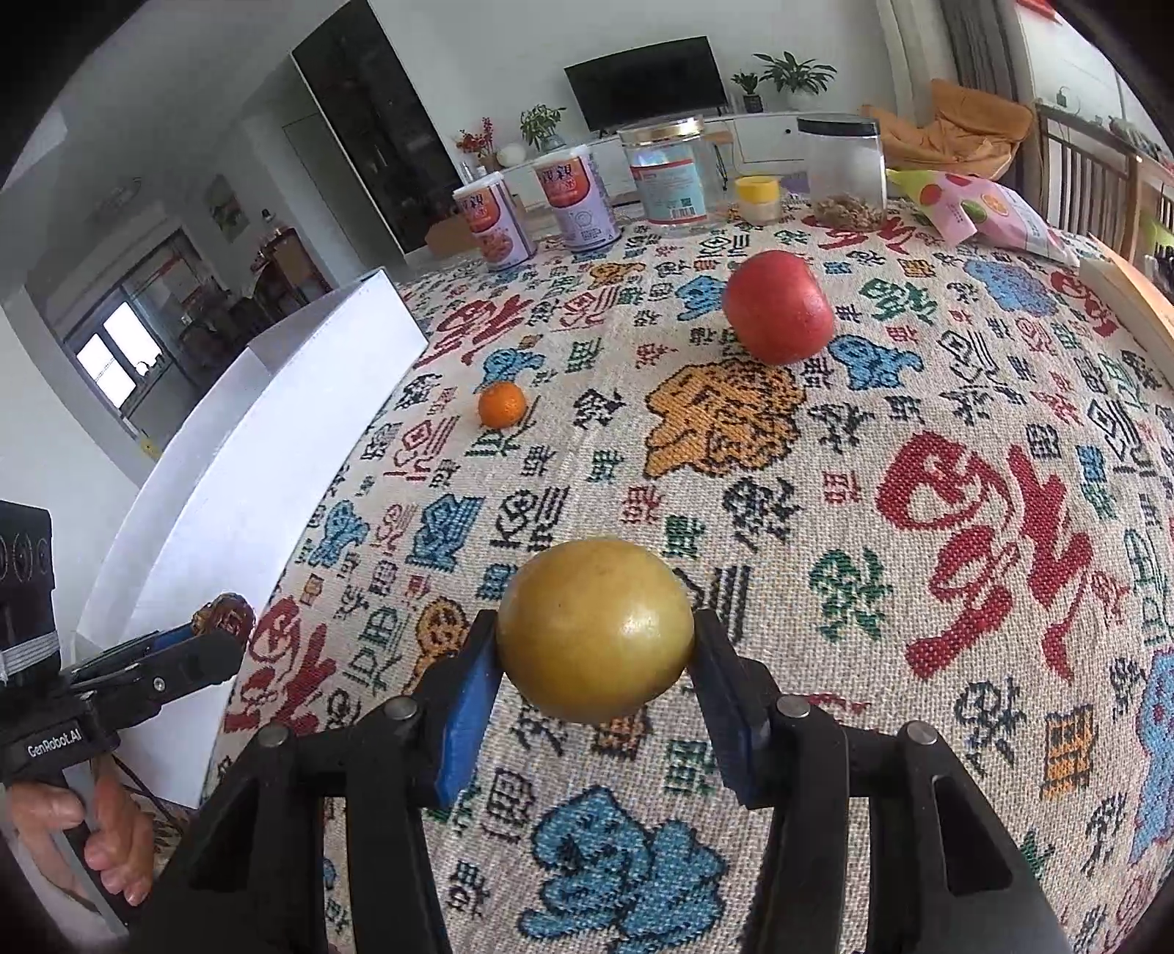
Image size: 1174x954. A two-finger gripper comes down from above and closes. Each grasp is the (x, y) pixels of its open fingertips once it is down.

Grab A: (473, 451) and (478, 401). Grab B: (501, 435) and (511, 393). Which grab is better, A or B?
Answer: B

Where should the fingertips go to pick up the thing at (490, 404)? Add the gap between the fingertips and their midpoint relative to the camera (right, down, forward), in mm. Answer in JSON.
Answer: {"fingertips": [[463, 424], [553, 403]], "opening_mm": 68, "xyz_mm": [-57, -60, 288]}

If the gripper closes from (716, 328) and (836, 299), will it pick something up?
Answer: Yes

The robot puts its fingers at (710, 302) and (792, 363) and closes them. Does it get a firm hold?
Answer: No

